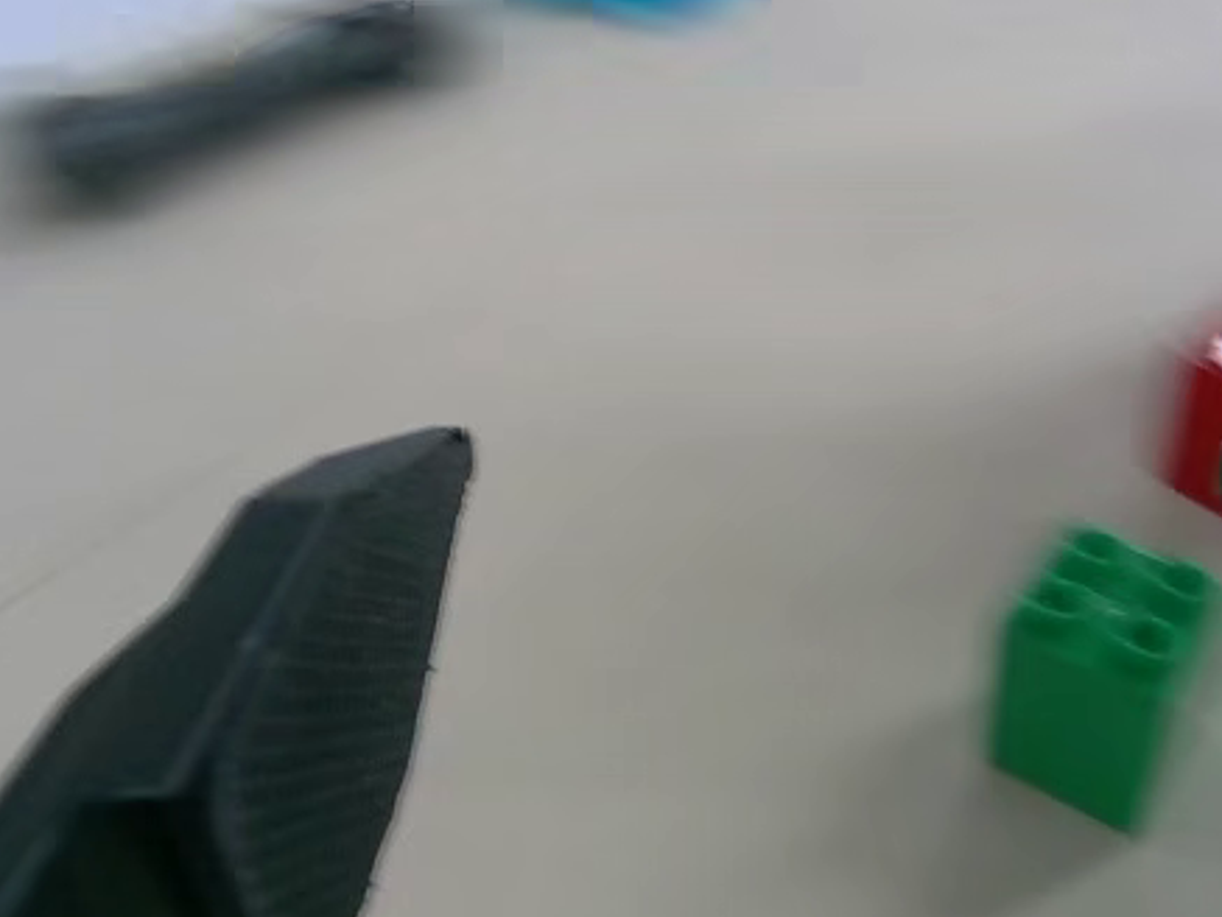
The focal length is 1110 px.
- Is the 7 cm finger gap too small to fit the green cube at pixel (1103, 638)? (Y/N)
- N
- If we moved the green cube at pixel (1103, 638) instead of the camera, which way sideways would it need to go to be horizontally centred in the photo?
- left
